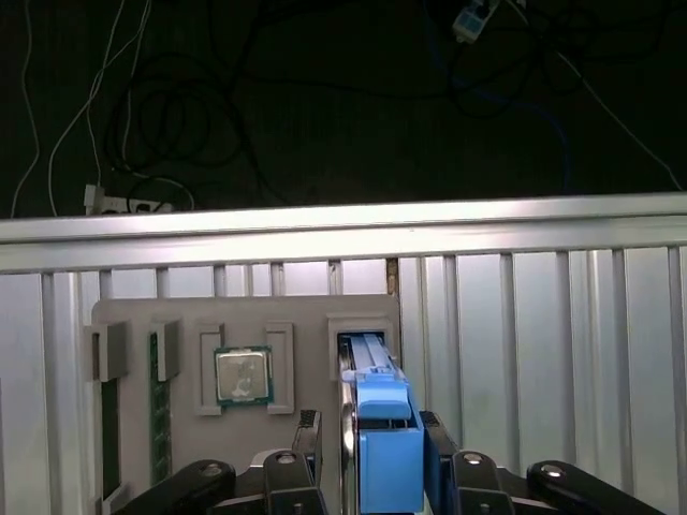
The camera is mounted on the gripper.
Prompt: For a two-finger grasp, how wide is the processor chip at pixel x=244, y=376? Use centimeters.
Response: 3.5 centimeters.

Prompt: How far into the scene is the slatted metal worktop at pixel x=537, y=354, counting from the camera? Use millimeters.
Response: 297 millimeters.

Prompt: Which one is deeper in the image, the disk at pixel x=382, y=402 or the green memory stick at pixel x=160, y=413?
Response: The green memory stick.

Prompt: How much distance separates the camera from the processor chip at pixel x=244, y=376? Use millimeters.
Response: 272 millimeters.

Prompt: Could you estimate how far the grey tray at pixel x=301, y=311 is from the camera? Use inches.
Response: 11.2 inches.

